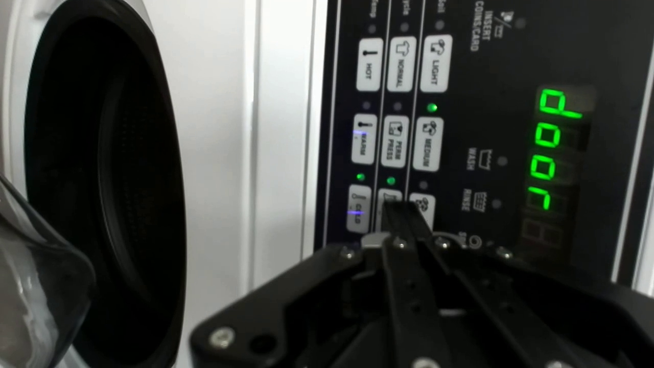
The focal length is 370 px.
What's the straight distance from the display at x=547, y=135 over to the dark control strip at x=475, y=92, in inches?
1.4
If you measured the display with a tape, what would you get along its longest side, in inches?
2.6
